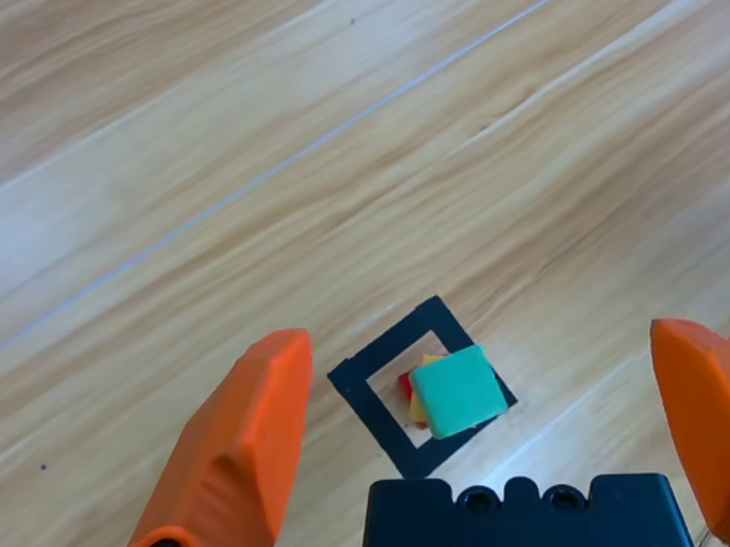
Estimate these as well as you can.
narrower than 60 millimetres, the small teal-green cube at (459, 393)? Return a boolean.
True
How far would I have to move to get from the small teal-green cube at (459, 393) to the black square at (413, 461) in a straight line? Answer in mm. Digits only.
129
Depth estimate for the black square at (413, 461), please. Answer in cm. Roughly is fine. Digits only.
42
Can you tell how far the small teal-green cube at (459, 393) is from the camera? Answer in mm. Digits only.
310
